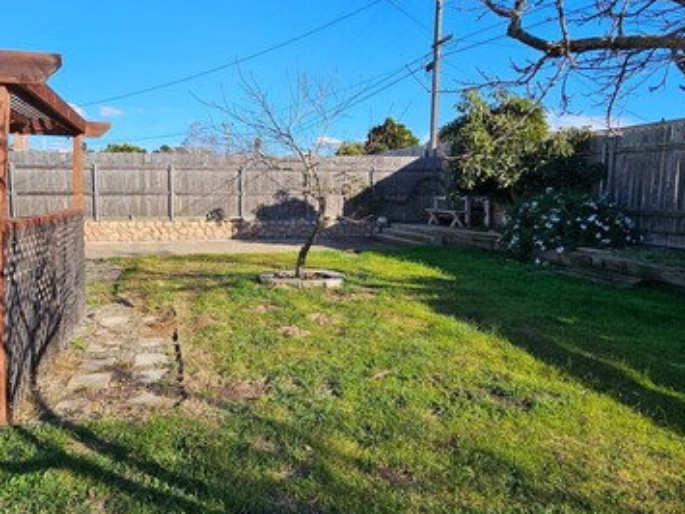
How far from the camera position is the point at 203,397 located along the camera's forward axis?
11.6 ft

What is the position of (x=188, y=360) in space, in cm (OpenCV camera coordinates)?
(-114, 76, 425)

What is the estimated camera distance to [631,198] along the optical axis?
9.60m

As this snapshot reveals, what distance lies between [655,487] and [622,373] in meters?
1.58

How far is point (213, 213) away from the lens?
49.7 ft

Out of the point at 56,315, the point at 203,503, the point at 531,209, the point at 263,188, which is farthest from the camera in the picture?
the point at 263,188

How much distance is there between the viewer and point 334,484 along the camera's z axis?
2.54m

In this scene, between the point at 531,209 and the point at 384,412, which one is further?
the point at 531,209

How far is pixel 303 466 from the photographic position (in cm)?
269

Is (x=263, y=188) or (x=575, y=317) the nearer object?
(x=575, y=317)

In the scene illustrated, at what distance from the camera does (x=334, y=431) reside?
306 cm

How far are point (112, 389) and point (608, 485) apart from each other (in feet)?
9.25

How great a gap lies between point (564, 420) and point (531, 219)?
6773mm

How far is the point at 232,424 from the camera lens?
3135 millimetres

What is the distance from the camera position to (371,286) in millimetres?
7406

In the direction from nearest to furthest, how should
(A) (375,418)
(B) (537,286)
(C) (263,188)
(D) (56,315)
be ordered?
(A) (375,418), (D) (56,315), (B) (537,286), (C) (263,188)

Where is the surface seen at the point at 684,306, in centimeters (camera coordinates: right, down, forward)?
(346, 50, 625)

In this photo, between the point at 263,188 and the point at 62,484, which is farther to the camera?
the point at 263,188

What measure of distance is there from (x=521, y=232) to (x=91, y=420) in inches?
311

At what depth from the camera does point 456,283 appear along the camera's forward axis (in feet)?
25.3

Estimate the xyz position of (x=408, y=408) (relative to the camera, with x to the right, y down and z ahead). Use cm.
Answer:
(37, 86, 339)

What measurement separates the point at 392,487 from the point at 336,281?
192 inches

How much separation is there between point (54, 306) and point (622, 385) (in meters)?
3.97
